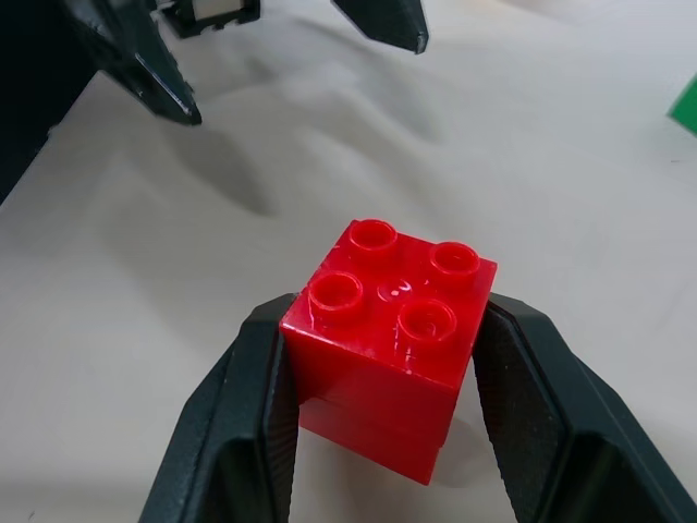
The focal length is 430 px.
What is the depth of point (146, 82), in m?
0.114
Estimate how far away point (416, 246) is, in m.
0.090
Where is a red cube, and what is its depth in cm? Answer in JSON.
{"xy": [381, 327], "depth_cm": 7.5}
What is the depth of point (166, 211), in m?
0.152
